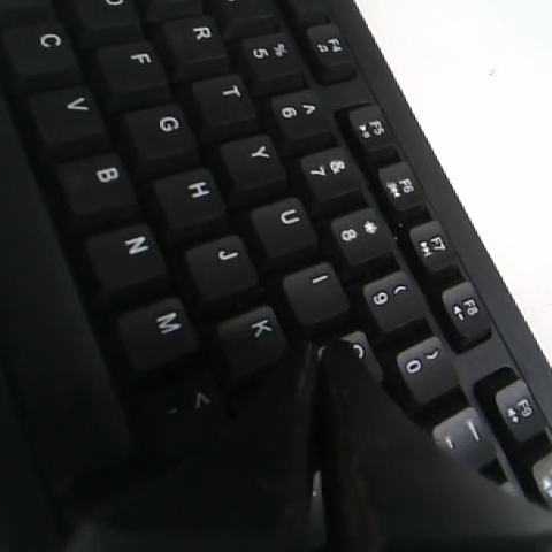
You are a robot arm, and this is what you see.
**Question:** Do we move right or left to line up with the keyboard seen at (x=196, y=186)?
**Answer:** left

**Question:** How far is the keyboard from me, looking through this camera? No need to be exact.
**Answer:** 5 in

